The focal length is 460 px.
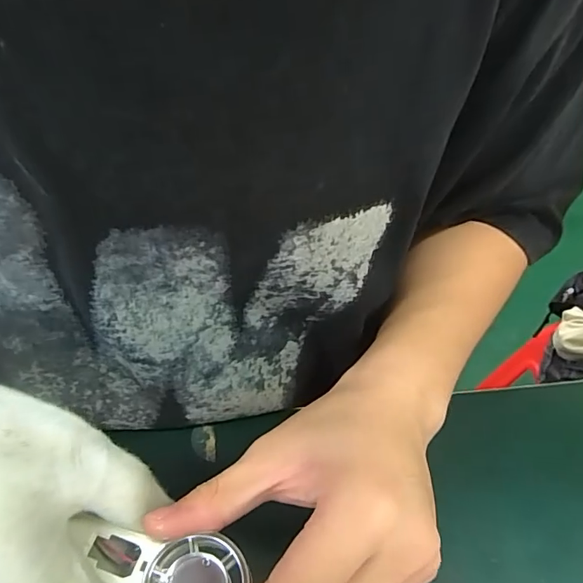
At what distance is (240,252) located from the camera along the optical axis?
224 millimetres

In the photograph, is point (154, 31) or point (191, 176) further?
point (191, 176)

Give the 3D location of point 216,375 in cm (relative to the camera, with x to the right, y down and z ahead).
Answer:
(-4.6, 5.2, 27.1)

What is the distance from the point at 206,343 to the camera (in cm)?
26.1

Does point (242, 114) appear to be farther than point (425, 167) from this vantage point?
No

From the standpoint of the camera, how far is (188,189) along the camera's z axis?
0.197m

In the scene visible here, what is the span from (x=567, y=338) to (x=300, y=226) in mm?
528

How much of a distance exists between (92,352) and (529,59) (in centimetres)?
25.3

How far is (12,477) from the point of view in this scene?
0.140m

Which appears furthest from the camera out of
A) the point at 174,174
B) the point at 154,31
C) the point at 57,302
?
the point at 57,302

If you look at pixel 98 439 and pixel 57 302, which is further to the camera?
pixel 57 302

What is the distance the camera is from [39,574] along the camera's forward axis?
129 millimetres

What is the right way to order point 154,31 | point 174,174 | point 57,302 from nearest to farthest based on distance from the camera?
point 154,31
point 174,174
point 57,302

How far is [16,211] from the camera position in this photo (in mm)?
185

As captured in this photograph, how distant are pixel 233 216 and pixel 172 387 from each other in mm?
112

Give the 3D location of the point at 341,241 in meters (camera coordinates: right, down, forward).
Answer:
(0.023, -0.022, 0.232)

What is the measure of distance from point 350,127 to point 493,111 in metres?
0.090

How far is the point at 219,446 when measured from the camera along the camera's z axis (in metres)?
0.295

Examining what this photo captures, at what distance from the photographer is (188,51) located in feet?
0.554

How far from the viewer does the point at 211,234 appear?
8.40 inches

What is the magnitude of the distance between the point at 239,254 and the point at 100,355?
0.335 ft

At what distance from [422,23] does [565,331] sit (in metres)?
0.538

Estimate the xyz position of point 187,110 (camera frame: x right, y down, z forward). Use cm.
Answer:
(-3.9, -6.3, 17.7)
